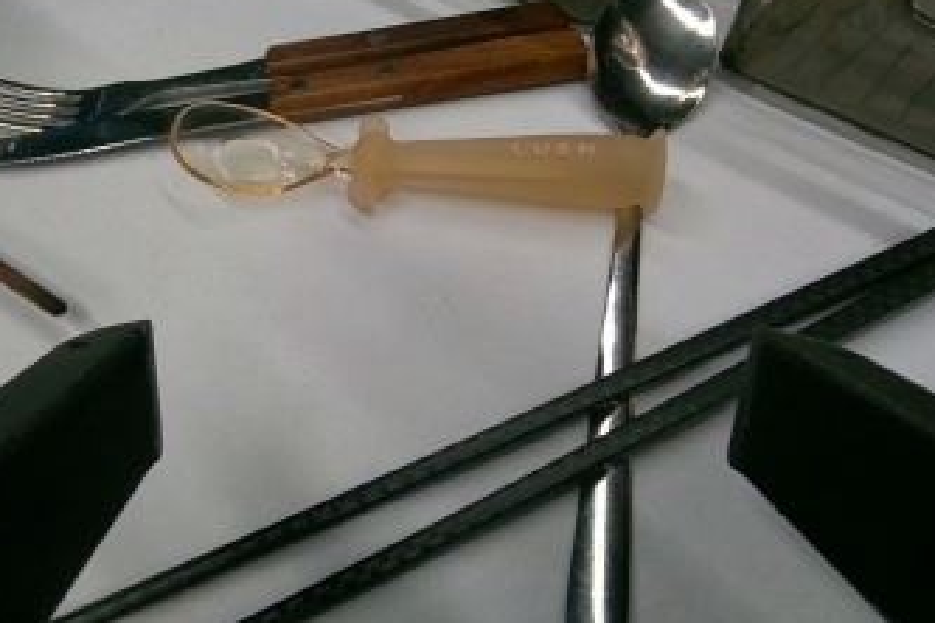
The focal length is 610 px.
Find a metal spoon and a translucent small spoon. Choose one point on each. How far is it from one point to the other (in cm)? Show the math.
Metal spoon: pixel (652, 51), depth ≈ 16.9 cm
Translucent small spoon: pixel (242, 150), depth ≈ 18.1 cm
Offset in the image plane ≈ 11.9 cm
Depth offset = 18.1 − 16.9 = 1.2 cm
Straight-line distance = √(offset in the image plane² + depth offset²) = √(11.9² + 1.2²) = 12.0 cm
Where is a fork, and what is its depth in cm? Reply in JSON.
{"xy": [21, 108], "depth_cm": 20.5}
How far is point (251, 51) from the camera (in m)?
0.214
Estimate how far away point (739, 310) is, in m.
0.138
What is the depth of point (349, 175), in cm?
16.5
